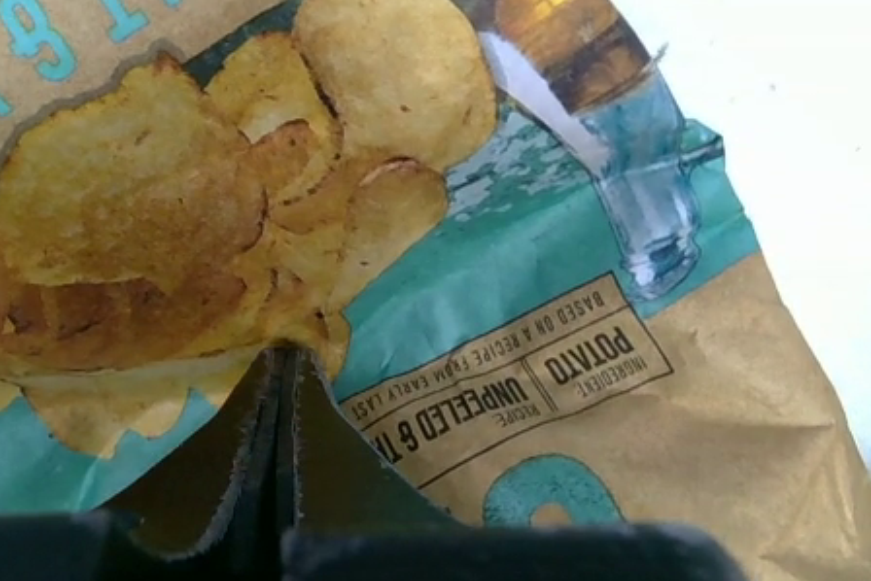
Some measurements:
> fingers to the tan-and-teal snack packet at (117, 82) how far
63 mm.
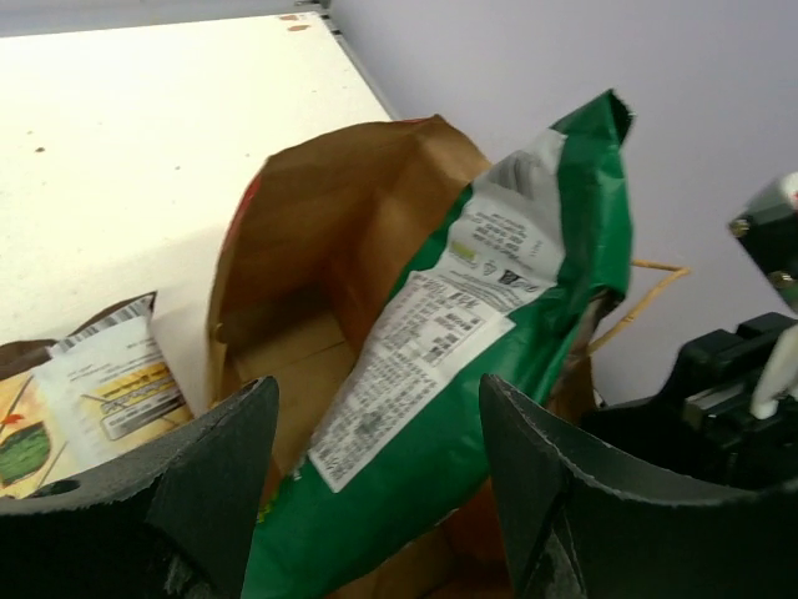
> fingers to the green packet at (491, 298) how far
88 mm.
